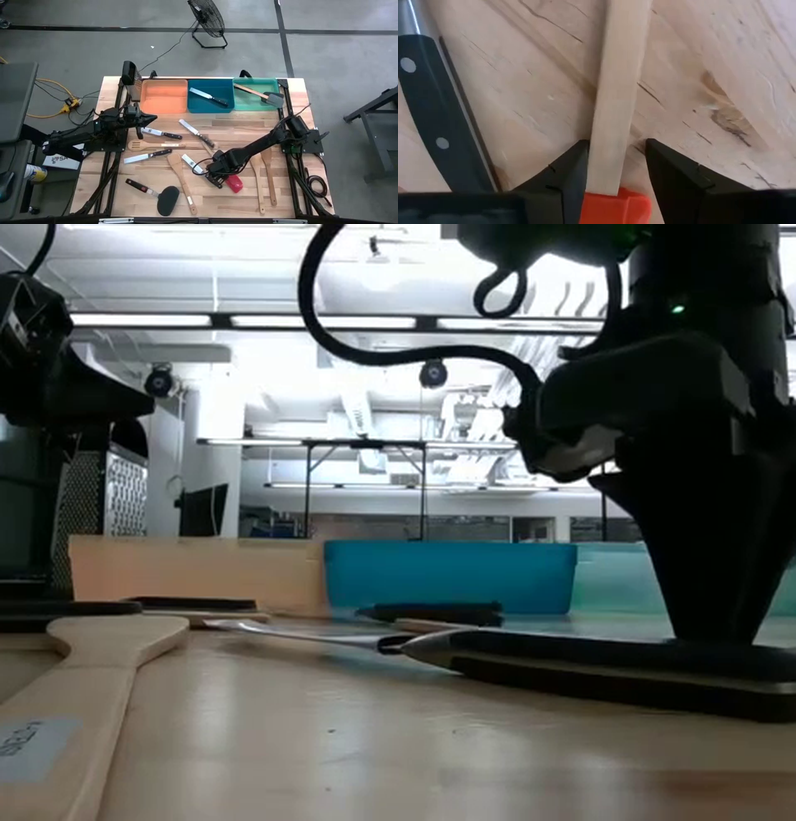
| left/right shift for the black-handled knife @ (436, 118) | 8.5 cm to the left. |
